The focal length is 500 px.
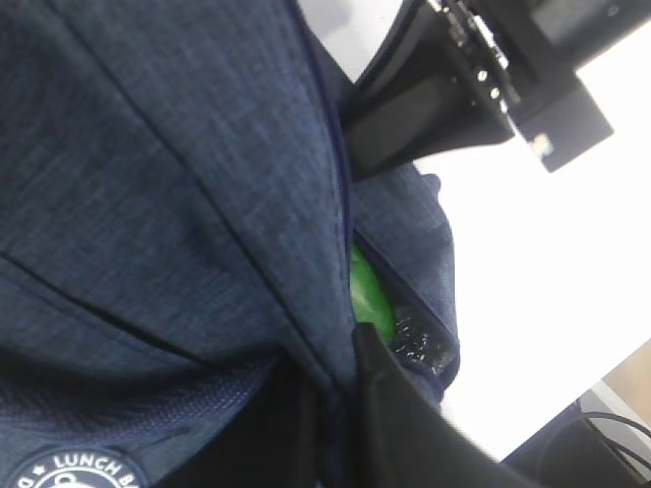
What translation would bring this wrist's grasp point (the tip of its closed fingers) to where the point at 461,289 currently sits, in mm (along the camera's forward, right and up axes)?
(193, 83, -7)

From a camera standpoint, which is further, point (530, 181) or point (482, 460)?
point (530, 181)

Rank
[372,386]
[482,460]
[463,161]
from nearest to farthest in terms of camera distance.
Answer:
[482,460] → [372,386] → [463,161]

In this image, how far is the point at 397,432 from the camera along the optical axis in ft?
0.244

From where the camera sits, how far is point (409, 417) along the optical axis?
0.079 m

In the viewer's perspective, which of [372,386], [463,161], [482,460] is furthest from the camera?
[463,161]

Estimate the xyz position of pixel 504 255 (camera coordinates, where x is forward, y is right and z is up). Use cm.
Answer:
(31.7, 11.2, -1.8)

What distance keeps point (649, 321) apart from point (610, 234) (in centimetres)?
7.3

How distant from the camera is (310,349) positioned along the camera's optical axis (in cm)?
9.4

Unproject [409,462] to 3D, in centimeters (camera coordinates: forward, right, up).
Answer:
(6.6, 1.1, -3.1)

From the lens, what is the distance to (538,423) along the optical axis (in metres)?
0.342

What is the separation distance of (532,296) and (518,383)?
0.060 metres

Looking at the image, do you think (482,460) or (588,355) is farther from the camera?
(588,355)

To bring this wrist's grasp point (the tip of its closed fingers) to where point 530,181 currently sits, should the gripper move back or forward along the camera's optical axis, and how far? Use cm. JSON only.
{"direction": "forward", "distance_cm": 19.2}

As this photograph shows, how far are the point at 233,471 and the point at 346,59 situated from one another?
0.805 feet

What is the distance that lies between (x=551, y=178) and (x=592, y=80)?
0.064 m

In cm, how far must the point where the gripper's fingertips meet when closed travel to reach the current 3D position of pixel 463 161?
21.1

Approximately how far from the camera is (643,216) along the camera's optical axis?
1.094ft

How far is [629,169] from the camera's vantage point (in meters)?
0.326

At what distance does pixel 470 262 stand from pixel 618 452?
379 millimetres

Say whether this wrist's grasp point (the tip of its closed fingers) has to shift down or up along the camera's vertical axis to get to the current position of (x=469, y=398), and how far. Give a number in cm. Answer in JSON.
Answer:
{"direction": "down", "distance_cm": 7.9}

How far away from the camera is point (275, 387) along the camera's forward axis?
88mm

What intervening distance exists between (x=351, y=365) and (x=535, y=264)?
26.1 centimetres

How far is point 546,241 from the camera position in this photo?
321 millimetres

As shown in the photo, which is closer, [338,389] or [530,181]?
[338,389]

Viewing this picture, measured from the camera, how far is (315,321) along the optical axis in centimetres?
9.3

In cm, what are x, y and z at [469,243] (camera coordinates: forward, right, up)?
(31.0, 8.9, -1.0)
